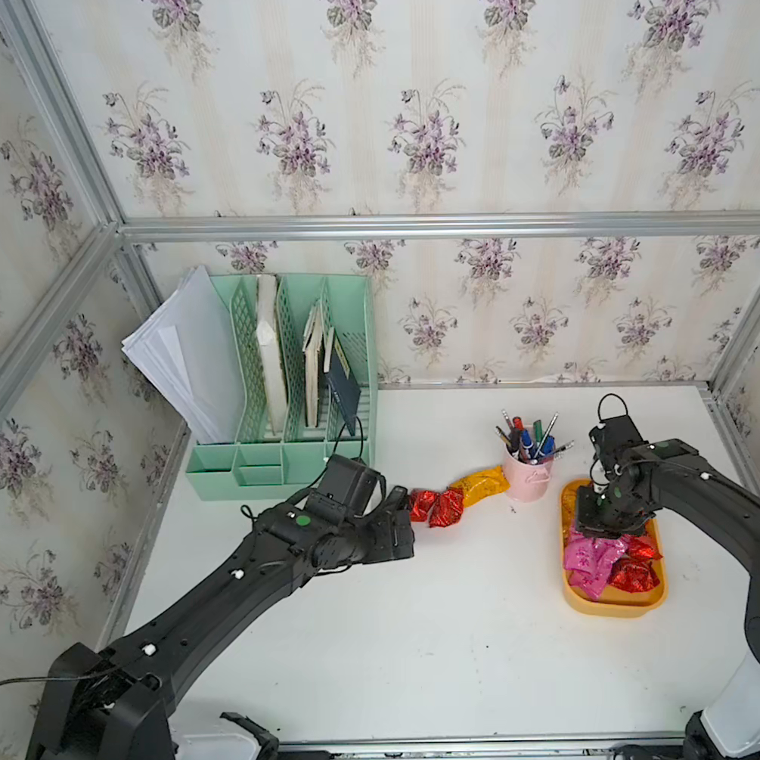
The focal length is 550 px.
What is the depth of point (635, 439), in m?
0.762
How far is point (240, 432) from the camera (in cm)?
104.1
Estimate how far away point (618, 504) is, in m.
0.773
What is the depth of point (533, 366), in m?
1.251
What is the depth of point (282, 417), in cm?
106.7
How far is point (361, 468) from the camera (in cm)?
64.6
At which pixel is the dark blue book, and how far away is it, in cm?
(341, 377), 112.7 cm
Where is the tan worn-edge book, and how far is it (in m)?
(311, 346), 1.001 m
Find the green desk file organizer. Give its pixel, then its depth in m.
(304, 352), 0.999 m
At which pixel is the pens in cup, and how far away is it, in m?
(536, 446), 1.014 m
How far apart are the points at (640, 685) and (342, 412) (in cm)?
69.8
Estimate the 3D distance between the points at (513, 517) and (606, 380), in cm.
44.7
